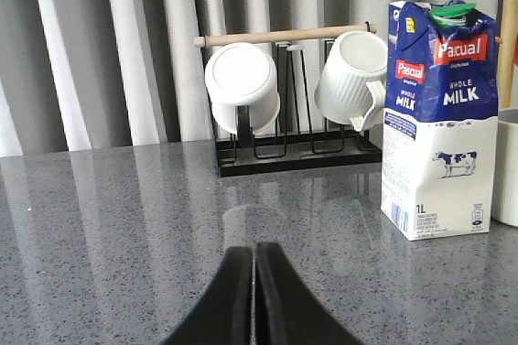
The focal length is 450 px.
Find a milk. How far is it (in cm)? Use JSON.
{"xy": [438, 118], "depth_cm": 35.1}
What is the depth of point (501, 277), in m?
0.34
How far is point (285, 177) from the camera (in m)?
0.56
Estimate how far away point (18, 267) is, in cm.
39.9
